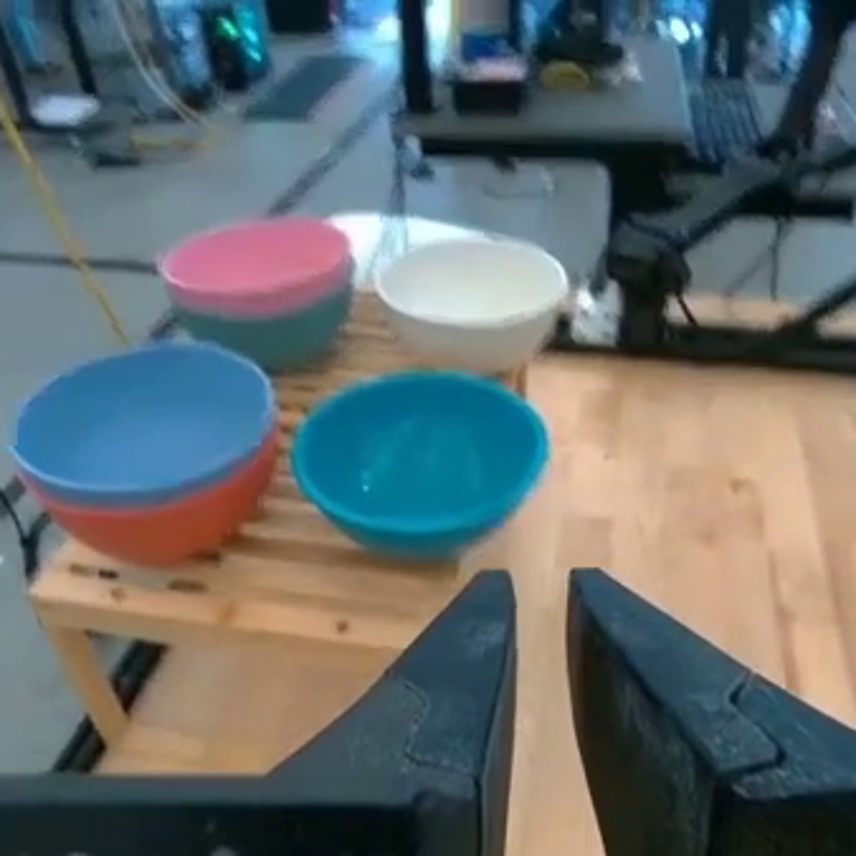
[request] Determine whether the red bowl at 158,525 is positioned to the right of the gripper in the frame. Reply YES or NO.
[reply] NO
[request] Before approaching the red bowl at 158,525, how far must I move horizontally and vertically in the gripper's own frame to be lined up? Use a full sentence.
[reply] Move the gripper 18.0 centimeters to the left and 12.7 centimeters down.
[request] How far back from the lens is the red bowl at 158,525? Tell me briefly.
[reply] Its depth is about 44.3 centimeters.
